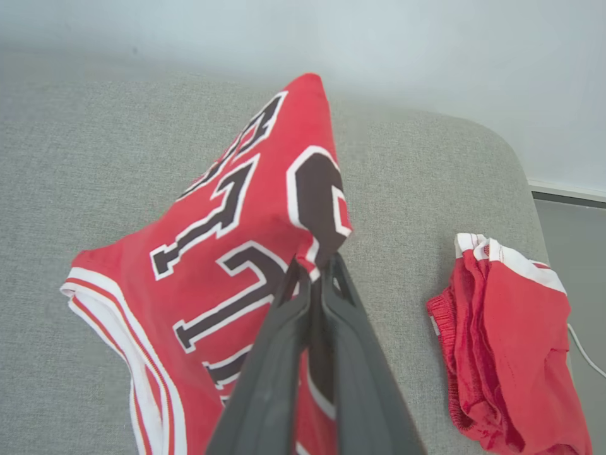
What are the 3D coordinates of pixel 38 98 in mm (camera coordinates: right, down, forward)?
(-244, -119, 306)

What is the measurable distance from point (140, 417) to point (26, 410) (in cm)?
7.6

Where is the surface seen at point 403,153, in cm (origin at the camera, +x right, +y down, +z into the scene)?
(10.9, -8.1, 33.9)

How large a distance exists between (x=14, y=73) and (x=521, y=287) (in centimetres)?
50.9

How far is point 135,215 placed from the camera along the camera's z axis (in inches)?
10.28

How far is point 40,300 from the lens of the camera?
0.228 metres

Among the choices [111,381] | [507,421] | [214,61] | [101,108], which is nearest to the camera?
[507,421]

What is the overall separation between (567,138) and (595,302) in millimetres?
427

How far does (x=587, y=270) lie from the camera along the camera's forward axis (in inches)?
28.25

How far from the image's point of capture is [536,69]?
0.445 m

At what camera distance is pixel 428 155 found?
346 millimetres

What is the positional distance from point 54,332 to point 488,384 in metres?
0.310

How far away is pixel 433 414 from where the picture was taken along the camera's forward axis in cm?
23.4

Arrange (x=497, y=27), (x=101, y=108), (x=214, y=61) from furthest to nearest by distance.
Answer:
(x=214, y=61), (x=497, y=27), (x=101, y=108)

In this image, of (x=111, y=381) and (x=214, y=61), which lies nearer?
(x=111, y=381)

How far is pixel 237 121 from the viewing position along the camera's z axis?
0.323m

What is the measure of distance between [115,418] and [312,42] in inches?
18.45

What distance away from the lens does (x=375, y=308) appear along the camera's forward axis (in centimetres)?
25.8

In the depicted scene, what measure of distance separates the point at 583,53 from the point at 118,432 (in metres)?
0.681

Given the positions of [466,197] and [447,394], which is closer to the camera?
[447,394]

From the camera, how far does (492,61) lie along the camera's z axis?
1.448ft

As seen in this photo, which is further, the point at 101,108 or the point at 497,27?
the point at 497,27

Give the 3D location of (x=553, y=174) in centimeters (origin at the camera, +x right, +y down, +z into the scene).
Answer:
(57.3, -12.3, 67.0)
